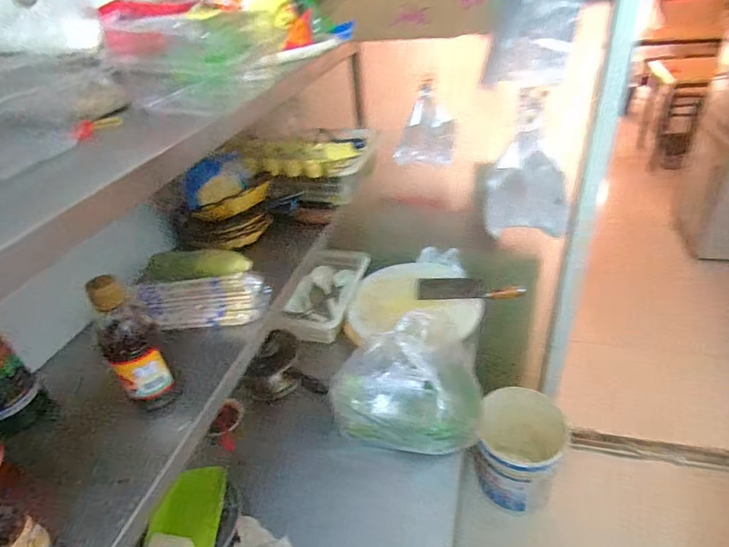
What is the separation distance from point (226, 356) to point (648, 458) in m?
1.763

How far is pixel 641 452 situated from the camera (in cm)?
171.4

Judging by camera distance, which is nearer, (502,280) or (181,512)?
(181,512)

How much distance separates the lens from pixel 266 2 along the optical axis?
80.1cm

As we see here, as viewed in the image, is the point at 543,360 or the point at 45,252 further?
the point at 543,360

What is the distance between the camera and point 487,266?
4.657 feet

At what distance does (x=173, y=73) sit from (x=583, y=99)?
2.885ft

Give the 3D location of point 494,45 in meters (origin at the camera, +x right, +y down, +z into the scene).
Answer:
(0.292, -0.511, 0.975)

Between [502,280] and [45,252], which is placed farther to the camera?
[502,280]

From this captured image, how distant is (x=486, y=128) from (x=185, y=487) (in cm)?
101.7

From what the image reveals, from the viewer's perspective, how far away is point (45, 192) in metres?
0.453

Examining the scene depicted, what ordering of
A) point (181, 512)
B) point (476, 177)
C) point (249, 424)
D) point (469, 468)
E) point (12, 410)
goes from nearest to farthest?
1. point (12, 410)
2. point (181, 512)
3. point (249, 424)
4. point (476, 177)
5. point (469, 468)

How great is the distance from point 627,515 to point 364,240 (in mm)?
1393

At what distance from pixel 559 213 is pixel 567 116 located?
0.810 feet

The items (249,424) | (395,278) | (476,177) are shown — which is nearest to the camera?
(249,424)

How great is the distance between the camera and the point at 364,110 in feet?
3.681

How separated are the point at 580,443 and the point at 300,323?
1412 millimetres

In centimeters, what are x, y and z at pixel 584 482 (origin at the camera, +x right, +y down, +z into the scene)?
(87.9, 83.3, 172.6)

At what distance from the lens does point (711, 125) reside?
7.370ft

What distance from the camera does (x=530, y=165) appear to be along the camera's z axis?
42.84 inches

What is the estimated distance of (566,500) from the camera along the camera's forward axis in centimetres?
169.0

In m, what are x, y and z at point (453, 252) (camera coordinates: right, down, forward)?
(0.278, -0.065, 1.361)

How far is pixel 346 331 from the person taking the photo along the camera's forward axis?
117.3 cm
